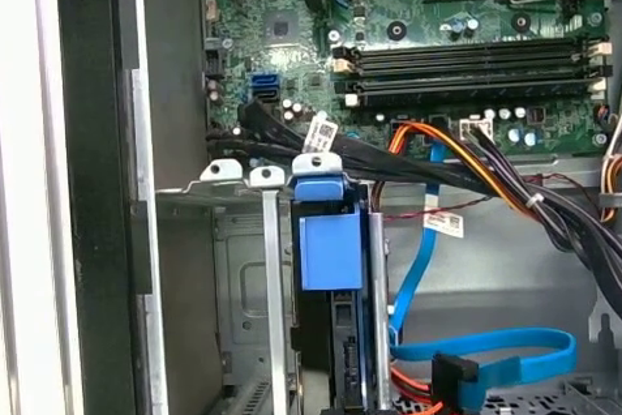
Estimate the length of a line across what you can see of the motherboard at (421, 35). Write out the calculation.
Physical size ≈ 24.5 cm
Edge pixels: (205, 35), (605, 35)
Size in pixels = 605 - 205 = 400 px
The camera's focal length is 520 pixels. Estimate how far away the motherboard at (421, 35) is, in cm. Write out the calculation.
Distance = focal length · physical size / size in pixels = 520 · 24.5 / 400 = 31.9 cm
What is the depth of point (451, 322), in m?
0.339
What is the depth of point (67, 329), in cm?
35.7
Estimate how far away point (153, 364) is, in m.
0.178
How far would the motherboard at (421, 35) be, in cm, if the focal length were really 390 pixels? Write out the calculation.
Distance = focal length · physical size / size in pixels = 390 · 24.5 / 400 = 23.9 cm
